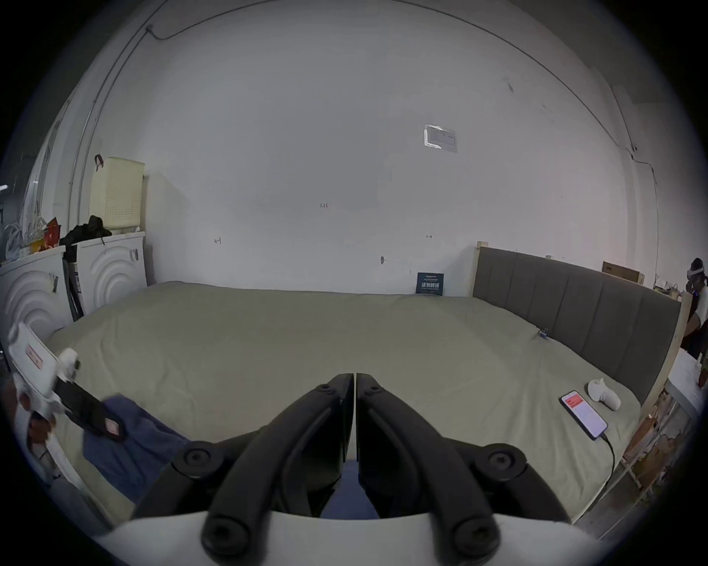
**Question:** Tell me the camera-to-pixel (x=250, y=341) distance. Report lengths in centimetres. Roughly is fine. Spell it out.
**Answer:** fifty-four centimetres

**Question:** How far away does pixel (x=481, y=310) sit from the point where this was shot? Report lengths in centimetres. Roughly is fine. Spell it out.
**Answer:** eighty-five centimetres

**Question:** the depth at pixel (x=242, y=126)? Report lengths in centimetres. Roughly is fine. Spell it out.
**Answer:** ninety centimetres

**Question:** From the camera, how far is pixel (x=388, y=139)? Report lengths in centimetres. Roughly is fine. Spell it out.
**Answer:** one hundred centimetres

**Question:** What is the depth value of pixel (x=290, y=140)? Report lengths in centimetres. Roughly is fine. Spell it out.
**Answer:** ninety-six centimetres

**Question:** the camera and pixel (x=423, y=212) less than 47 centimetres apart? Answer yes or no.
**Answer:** no

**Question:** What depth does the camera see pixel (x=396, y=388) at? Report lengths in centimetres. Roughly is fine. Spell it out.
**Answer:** forty-one centimetres

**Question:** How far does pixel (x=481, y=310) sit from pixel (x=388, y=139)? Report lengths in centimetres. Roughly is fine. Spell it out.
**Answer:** one hundred four centimetres

